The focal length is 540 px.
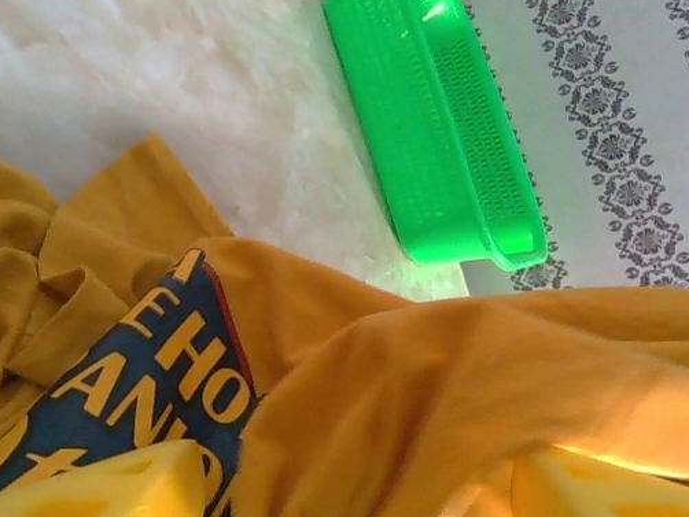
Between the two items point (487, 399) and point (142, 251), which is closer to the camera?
point (487, 399)

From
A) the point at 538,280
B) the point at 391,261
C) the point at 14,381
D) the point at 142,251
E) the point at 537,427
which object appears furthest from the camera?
the point at 538,280

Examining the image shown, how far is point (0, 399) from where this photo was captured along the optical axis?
0.544 ft

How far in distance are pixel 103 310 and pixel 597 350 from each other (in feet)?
0.52

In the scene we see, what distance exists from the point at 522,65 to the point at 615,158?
6.59 inches

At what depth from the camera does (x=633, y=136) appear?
24.70 inches

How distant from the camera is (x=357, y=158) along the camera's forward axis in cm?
52.4

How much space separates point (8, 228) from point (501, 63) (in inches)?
25.52

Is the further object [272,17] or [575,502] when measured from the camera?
[272,17]

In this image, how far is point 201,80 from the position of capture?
1.198 feet

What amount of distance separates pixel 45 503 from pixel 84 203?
0.21 meters

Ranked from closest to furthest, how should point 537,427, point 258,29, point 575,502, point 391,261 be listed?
point 575,502
point 537,427
point 258,29
point 391,261

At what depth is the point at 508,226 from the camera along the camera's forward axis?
67.5 centimetres

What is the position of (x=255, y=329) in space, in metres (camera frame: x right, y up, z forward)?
(-0.034, -0.028, 0.210)

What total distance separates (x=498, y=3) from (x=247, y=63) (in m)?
0.43

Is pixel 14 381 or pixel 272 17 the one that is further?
pixel 272 17

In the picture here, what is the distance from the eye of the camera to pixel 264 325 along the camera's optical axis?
8.26 inches

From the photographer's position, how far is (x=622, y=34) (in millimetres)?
627

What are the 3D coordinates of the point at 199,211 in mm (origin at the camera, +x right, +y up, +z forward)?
(-84, 27, 315)

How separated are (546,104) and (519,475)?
0.67 m

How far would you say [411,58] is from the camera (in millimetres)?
493

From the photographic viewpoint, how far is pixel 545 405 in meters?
0.09

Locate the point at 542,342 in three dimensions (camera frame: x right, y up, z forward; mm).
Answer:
(37, -16, 99)
